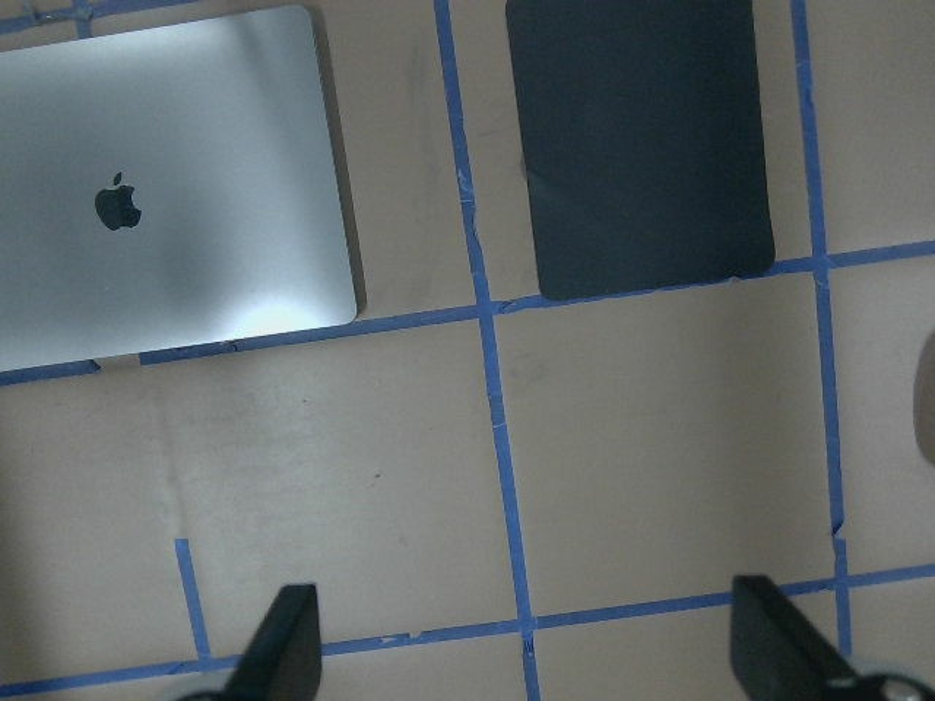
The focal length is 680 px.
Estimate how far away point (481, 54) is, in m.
0.46
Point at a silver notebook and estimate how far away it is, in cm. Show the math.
Position in the image: (176, 190)
Edge pixels: (135, 32), (179, 346)
Size in pixels = √((179 - 135)² + (346 - 32)²) = 317 px
Real size ≈ 21.3 cm
Depth = focal length · real size / size in pixels = 680 · 21.3 / 317 = 45.7 cm
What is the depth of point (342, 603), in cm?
50.9
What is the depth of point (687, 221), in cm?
46.9
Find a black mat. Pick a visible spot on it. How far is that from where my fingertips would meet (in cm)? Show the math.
Where the fingertips would meet: pixel (522, 599), depth ≈ 16.0 cm
Black mat: pixel (639, 139), depth ≈ 46.2 cm
Forward = object depth - fingertip depth = 46.2 - 16.0 = 30.2 cm
Right of the fingertips ≈ 10.0 cm
Down from the fingertips ≈ -20.1 cm
Total distance = √(forward² + right² + down²) = √(30.2² + 10.0² + (-20.1)²) = 37.6 cm
